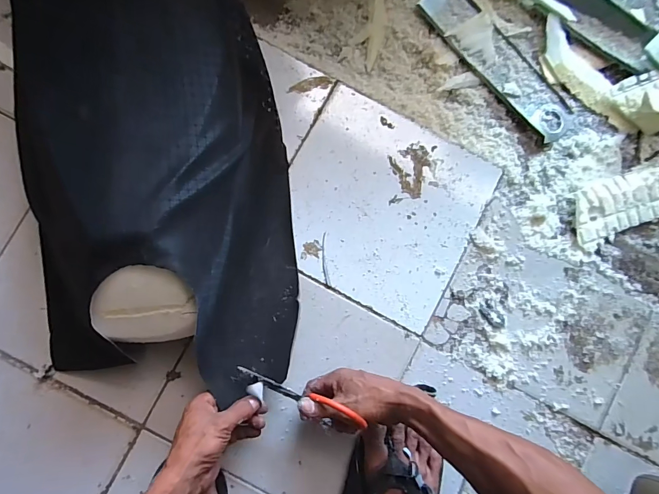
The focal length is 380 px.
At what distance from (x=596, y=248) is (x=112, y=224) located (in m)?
0.67

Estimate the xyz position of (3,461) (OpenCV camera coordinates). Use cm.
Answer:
(-44.2, 29.0, 47.4)

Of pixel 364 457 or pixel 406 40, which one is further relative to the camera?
pixel 406 40

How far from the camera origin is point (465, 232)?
59.4 cm

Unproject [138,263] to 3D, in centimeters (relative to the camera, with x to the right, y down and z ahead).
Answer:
(-20.3, 1.8, 39.6)

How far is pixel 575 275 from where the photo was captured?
59.6cm

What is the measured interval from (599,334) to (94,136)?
73.2cm

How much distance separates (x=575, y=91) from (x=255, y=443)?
2.392 feet

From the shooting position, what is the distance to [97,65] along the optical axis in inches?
17.67

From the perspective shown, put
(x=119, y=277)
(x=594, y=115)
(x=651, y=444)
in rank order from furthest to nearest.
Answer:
(x=594, y=115)
(x=651, y=444)
(x=119, y=277)

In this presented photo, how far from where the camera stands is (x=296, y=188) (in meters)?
0.58

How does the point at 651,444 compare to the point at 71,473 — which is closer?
the point at 71,473

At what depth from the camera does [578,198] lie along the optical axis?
61.8cm

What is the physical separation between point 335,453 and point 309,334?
17.6 centimetres

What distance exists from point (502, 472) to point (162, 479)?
34.3cm

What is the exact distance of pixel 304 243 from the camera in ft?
1.87

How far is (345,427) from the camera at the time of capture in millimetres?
478

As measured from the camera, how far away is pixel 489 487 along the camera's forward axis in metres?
0.37

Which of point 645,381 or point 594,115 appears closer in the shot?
point 645,381

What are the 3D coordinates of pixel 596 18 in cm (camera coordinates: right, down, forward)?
(41.7, -35.4, 65.6)

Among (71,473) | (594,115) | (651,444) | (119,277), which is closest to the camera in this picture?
(119,277)

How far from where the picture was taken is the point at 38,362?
0.50 metres

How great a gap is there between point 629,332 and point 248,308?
565mm
